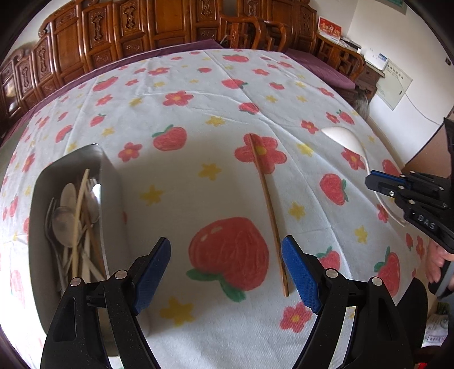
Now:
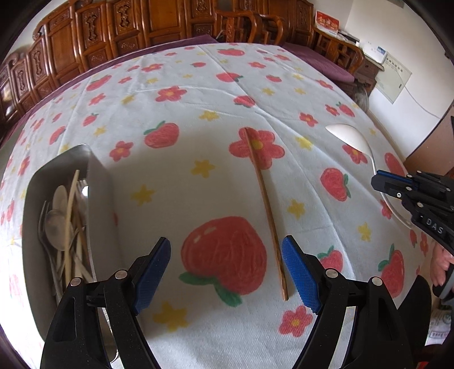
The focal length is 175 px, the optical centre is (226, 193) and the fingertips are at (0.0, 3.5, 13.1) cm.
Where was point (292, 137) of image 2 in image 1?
[294, 143]
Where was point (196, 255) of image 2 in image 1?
[203, 253]
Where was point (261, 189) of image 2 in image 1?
[264, 192]
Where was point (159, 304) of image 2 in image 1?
[166, 299]
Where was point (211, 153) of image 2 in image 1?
[217, 158]
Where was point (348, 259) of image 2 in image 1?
[345, 259]
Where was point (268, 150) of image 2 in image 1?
[271, 156]
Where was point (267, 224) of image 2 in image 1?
[269, 225]
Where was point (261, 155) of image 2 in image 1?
[265, 160]
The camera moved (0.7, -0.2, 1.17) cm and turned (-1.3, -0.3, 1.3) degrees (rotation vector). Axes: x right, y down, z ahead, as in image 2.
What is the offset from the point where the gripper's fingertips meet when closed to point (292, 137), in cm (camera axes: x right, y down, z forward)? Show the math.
In image 1: (294, 143)
Lens distortion: small
Corrected for the turn = (294, 143) rotated by (1.3, 0.3, -1.3) degrees = (294, 137)
Shift in x = 294 - 292 = 2 px, too small to triangulate
Depth by eye: about 22.8 cm
Right of the camera: about 9.5 cm
Down from the camera: about -8.0 cm
Offset = (right, down, depth) - fingertips = (9.5, -8.0, 22.8) - (0.0, 3.5, 13.1) = (9.5, -11.5, 9.7) cm
Is that point where the fingertips would close? no
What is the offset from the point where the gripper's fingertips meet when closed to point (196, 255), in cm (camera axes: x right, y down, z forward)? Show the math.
In image 1: (203, 253)
Lens distortion: small
Corrected for the turn = (203, 253) rotated by (1.3, 0.3, -1.3) degrees = (205, 249)
Shift in x = 205 - 196 = 9 px, too small to triangulate
Depth by eye: about 15.1 cm
Right of the camera: about -2.8 cm
Down from the camera: about 5.7 cm
Offset = (right, down, depth) - fingertips = (-2.8, 5.7, 15.1) - (0.0, 3.5, 13.1) = (-2.8, 2.2, 2.0) cm
Is that point where the fingertips would close? no
